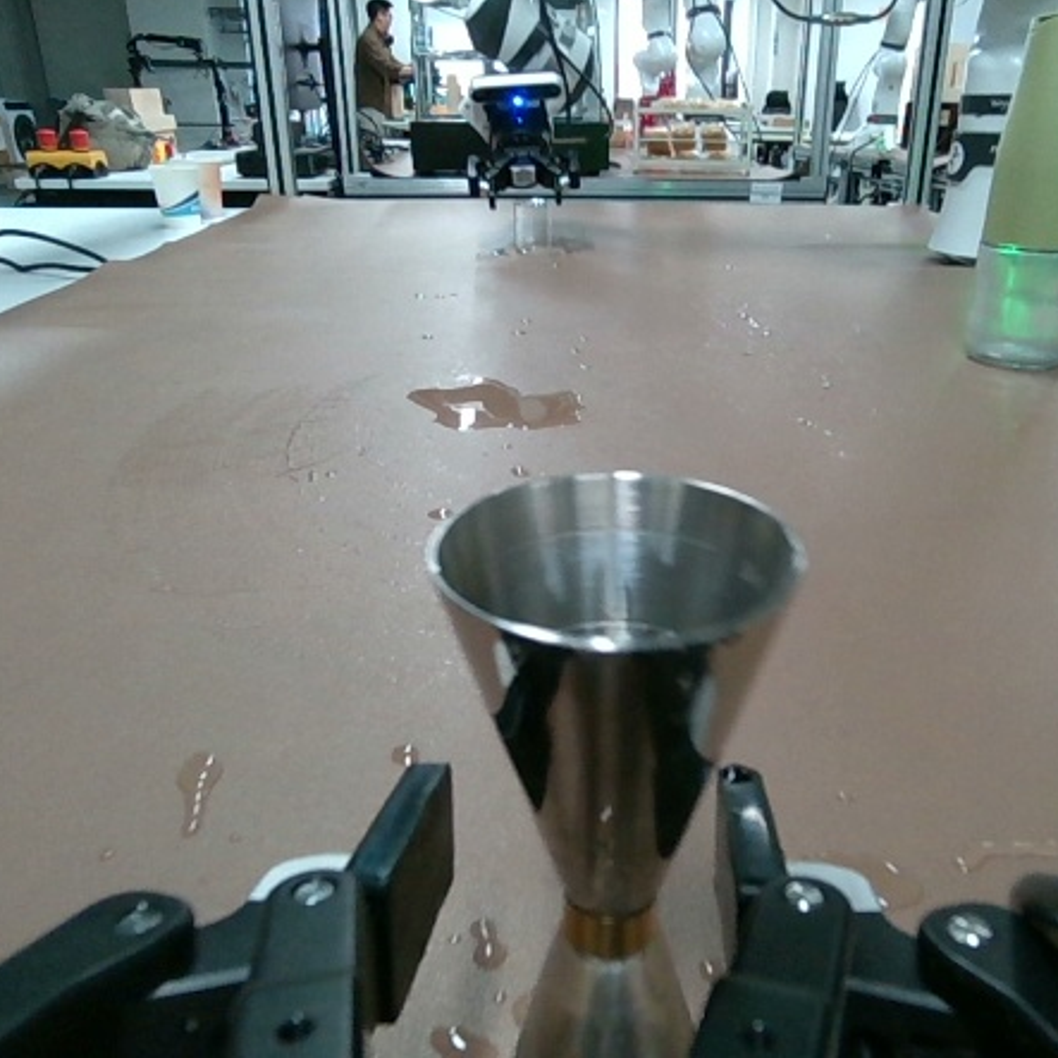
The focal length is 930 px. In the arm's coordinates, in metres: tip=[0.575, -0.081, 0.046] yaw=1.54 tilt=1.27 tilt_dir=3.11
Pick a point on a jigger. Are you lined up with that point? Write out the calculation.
Jigger: at (614, 603)
Going straight down, the gripper lands at: (582, 844)
Gap right in the image ≈ 0.006 m
Gap up in the image ≈ -0.004 m
Image right, in the arm's axes = (cos(yaw), sin(yaw)) = (cos(1.54), sin(1.54)) = (0.031, 1.000)
Image up, in the arm's axes = (-sin(yaw), cos(yaw)) = (-1.000, 0.031)
Move = gap right · image right + gap up · image up = 0.006 · (0.031, 1.000) + (-0.004) · (-1.000, 0.031) = (0.004, 0.006) m
New position = tip + move = (0.575, -0.081) + (0.004, 0.006) = (0.579, -0.075) m
Distance to move = √(0.004² + 0.006²) = 0.007 m
Lined up (within 0.02 m)? 0.007 < 0.02, so yes
